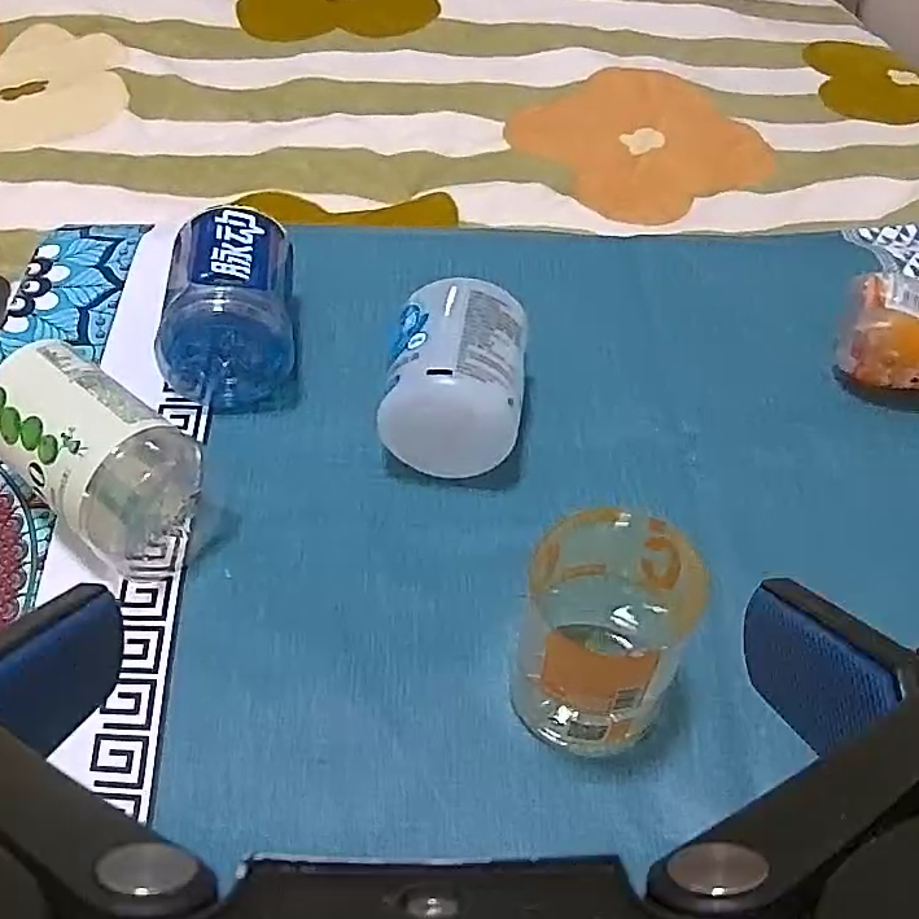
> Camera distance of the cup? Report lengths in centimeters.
28.2 cm
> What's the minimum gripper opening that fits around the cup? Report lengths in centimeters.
5.2 cm
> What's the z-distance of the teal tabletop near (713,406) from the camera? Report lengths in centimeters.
46.9 cm
